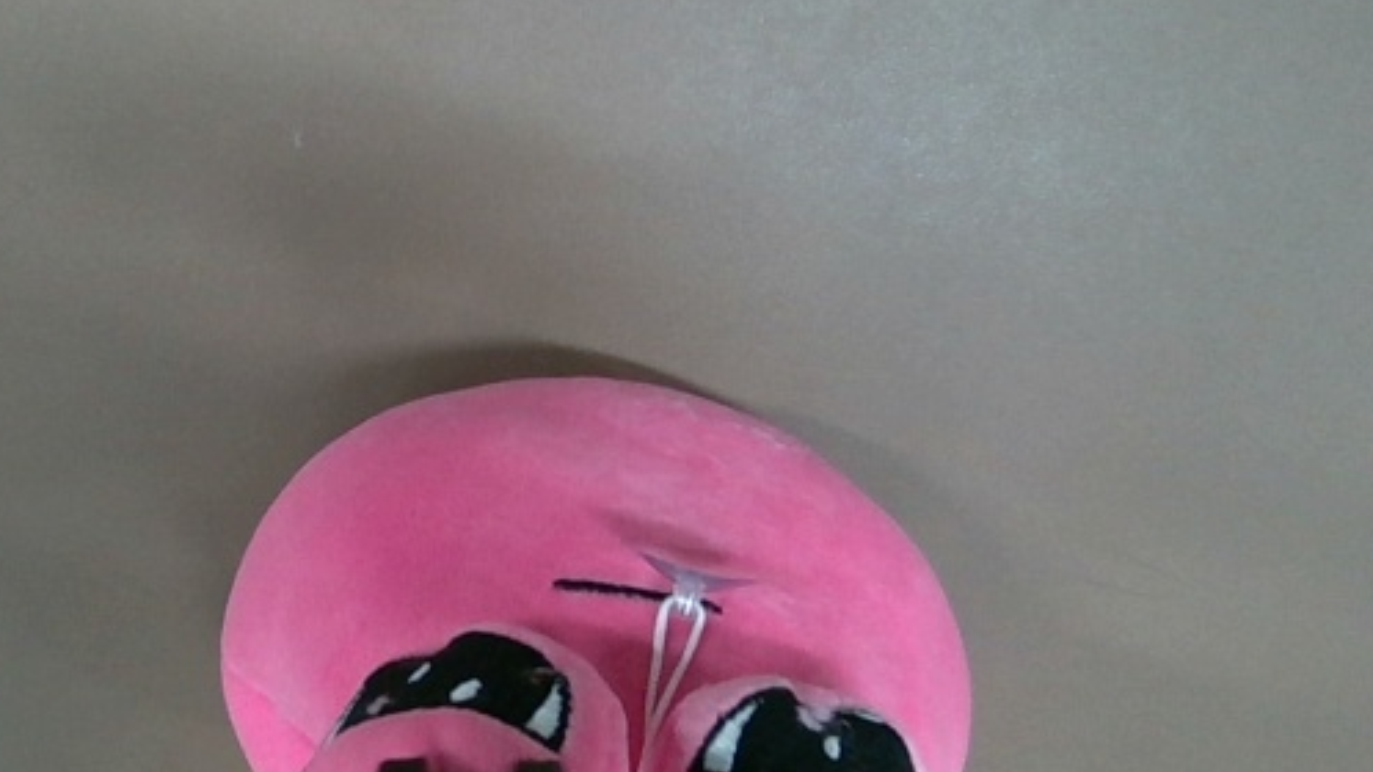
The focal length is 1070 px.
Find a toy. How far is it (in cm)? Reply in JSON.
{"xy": [616, 577], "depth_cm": 22.6}
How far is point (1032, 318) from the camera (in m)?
0.306
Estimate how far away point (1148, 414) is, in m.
0.311
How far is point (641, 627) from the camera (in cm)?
21.9
